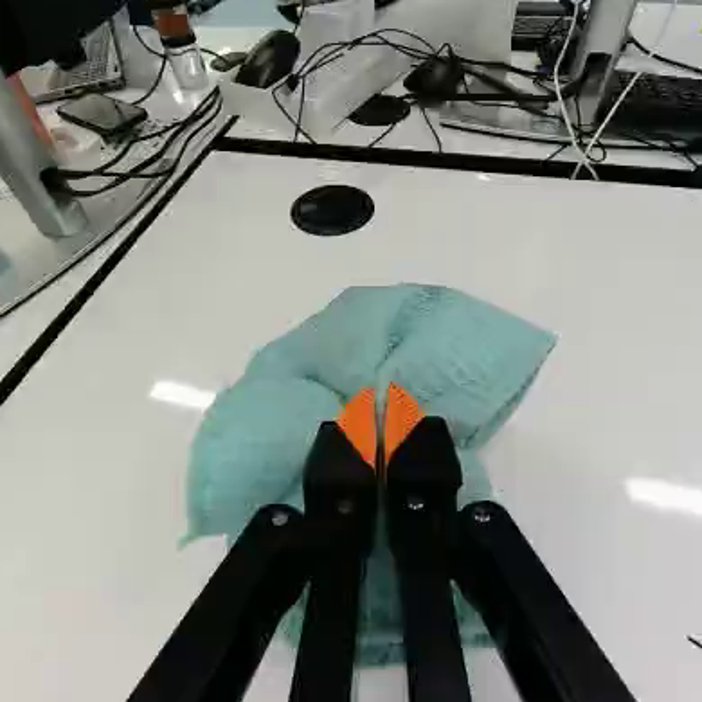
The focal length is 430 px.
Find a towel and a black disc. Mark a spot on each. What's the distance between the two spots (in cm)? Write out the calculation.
Towel: at (465, 357), depth ≈ 21.2 cm
Black disc: at (333, 209), depth ≈ 44.8 cm
Gap across the image ≈ 16.7 cm
Depth gap = 44.8 − 21.2 = 23.6 cm
Total distance = √(gap across the image² + depth gap²) = √(16.7² + 23.6²) = 28.9 cm
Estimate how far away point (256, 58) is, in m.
0.549
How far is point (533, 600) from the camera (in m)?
0.099
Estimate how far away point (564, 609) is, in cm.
9.7
